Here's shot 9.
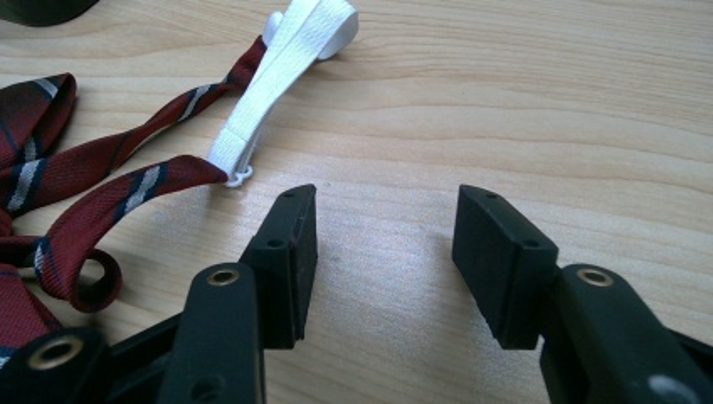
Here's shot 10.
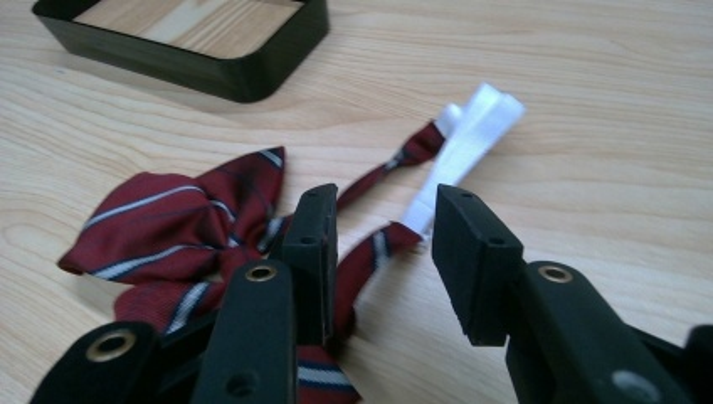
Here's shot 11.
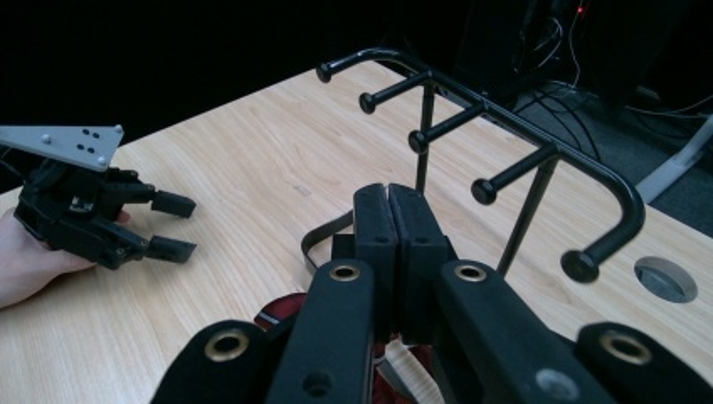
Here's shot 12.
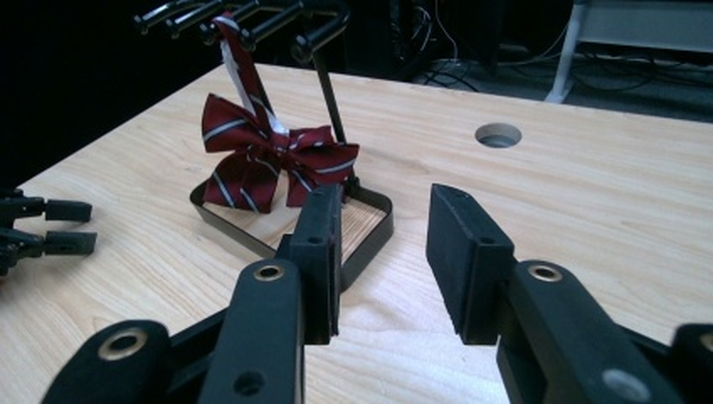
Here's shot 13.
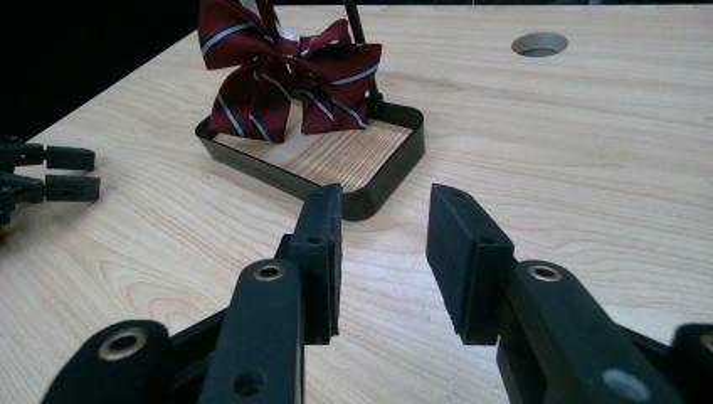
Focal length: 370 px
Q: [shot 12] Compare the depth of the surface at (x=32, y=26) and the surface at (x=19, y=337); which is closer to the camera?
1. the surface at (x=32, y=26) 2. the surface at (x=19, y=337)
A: 2
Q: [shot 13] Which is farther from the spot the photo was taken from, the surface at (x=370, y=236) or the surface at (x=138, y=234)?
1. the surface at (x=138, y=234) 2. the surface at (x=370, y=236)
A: 1
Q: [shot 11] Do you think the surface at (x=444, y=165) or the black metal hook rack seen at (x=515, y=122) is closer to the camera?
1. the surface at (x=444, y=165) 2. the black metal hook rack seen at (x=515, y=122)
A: 2
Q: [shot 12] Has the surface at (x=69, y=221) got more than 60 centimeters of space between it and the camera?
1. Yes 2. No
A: 2
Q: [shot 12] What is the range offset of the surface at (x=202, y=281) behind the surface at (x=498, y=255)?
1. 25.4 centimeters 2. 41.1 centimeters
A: 1
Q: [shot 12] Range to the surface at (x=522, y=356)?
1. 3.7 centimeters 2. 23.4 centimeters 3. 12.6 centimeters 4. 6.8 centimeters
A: 4
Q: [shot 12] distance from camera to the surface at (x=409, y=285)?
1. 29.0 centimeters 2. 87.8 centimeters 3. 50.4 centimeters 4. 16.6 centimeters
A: 1
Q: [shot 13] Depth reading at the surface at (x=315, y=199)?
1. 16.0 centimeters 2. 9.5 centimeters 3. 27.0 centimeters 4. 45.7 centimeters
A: 2
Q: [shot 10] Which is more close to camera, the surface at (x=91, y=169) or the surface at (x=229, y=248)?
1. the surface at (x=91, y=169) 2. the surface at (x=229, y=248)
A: 2
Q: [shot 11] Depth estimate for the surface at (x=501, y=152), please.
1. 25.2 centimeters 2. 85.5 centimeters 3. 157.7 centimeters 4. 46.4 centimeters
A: 4
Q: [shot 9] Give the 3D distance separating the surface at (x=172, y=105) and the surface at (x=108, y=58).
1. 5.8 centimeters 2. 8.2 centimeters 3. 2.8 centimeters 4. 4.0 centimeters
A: 1
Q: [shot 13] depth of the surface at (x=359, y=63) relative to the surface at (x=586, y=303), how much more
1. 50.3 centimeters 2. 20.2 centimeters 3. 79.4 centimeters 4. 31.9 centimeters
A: 2
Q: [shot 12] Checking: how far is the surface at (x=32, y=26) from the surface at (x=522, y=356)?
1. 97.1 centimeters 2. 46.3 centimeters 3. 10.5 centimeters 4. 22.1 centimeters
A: 1
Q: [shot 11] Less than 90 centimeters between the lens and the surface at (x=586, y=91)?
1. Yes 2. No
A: 2
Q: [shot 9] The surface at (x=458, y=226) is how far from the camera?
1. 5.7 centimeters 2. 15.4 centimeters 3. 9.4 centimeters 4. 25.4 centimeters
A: 3
